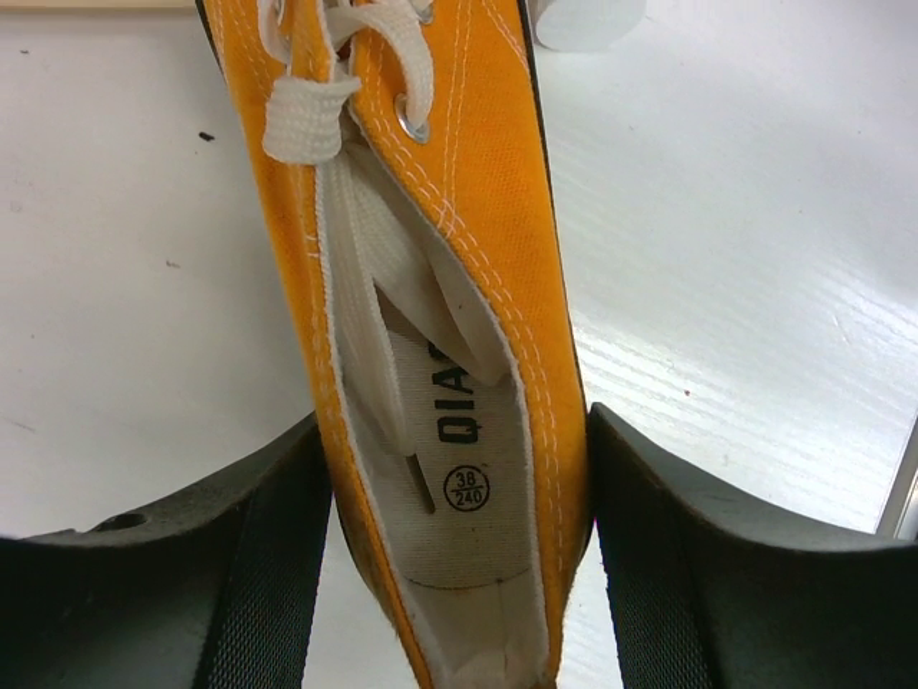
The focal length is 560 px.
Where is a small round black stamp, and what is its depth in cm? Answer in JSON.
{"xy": [466, 487], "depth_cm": 10.8}
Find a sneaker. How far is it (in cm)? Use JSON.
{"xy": [390, 111], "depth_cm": 9.5}
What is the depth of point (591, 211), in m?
0.196
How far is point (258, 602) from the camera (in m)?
0.088
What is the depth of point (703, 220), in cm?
20.3
